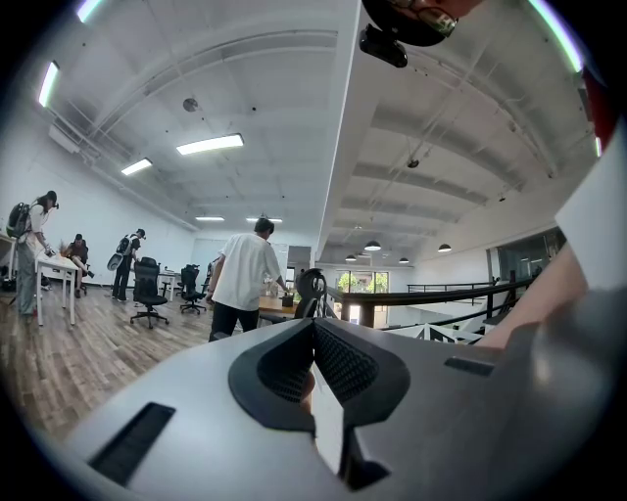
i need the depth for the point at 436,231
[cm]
Approximately 568 cm.
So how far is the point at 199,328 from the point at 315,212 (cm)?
Approximately 501 cm.
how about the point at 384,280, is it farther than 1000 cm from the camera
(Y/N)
N.
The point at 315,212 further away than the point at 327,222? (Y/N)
Y.
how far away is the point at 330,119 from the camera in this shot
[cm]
Approximately 209 cm.
